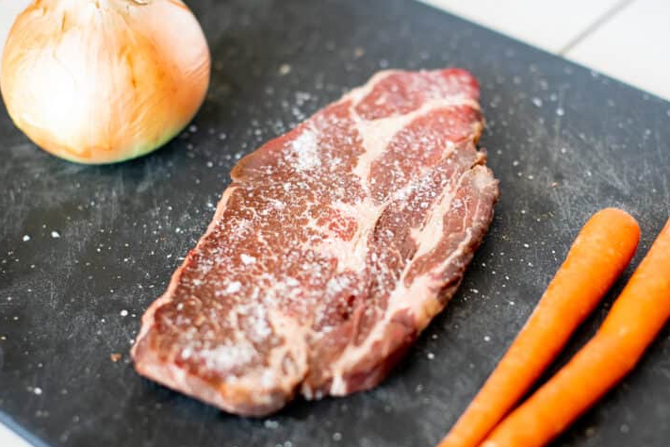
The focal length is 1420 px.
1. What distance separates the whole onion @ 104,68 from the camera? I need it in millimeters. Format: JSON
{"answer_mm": 597}
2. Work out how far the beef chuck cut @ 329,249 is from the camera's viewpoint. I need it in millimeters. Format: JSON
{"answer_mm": 578}
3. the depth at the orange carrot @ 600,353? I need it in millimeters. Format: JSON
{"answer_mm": 542}
